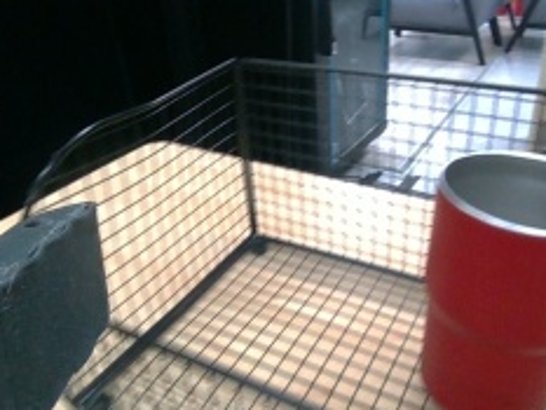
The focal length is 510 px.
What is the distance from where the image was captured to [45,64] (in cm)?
122.3

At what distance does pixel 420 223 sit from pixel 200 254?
19.7 cm

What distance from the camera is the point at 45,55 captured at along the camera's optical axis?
1218mm

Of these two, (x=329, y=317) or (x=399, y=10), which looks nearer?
(x=329, y=317)

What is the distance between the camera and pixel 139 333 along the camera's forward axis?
36.6 cm

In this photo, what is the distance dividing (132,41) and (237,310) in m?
1.219

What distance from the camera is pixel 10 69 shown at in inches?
45.48

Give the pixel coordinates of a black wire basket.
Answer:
(284, 71)

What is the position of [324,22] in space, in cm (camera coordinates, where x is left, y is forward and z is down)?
(-14.9, 142.7, -52.2)

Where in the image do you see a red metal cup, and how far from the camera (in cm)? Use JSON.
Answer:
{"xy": [519, 294], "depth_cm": 20.6}

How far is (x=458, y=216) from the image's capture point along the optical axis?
213mm

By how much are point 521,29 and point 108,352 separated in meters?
3.539

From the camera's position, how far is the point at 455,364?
25.0 cm

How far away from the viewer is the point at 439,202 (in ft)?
0.749

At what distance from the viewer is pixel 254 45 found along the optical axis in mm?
1432

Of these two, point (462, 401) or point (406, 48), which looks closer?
point (462, 401)

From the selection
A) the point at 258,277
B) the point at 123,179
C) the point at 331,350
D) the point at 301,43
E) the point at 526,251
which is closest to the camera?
the point at 526,251

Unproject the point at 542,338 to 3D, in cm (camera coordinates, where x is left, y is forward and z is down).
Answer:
(-11.9, 21.8, 5.9)

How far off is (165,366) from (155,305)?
0.230ft
